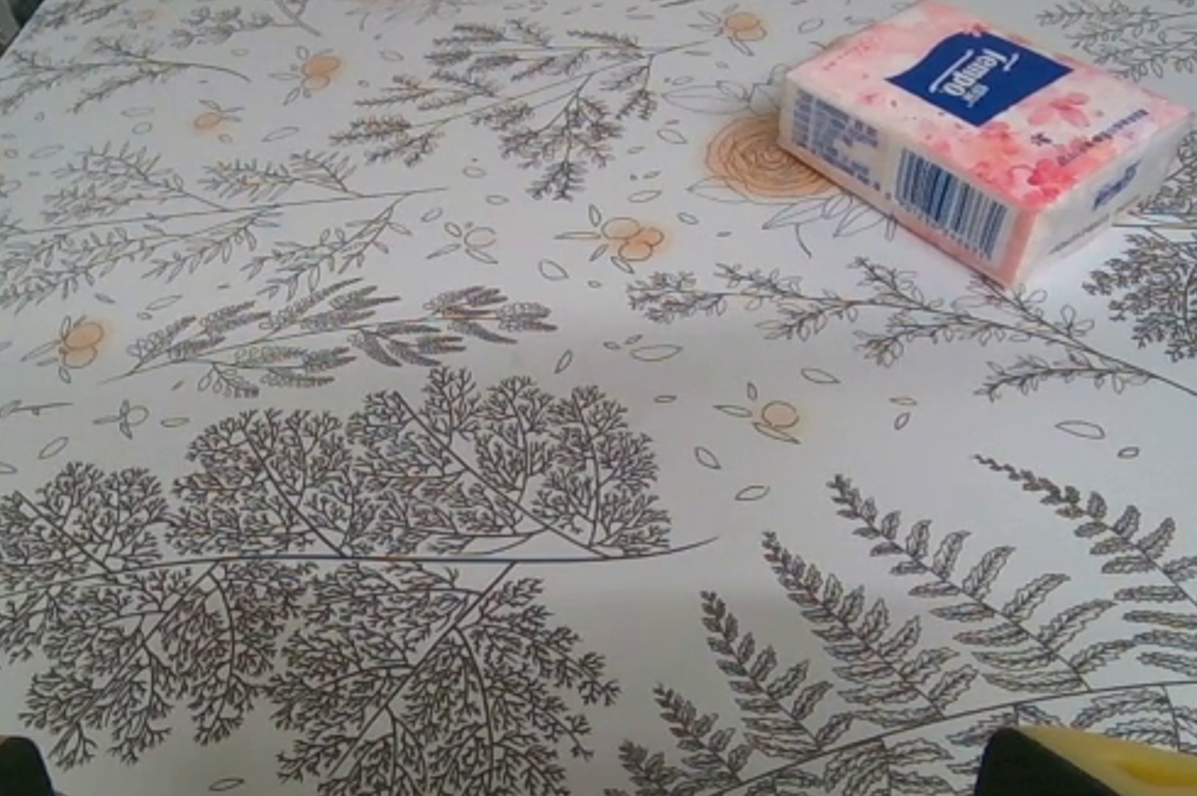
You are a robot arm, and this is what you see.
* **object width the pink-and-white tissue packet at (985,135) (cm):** 5
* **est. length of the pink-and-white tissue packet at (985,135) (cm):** 8
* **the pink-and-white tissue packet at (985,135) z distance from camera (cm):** 21
